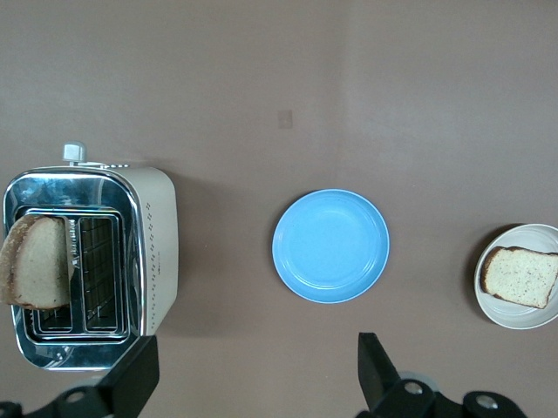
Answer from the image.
Input: in camera coordinates (x right, y down, z forward), what is the position of the toaster? use centimetres.
Output: -18.6, -0.5, 38.0
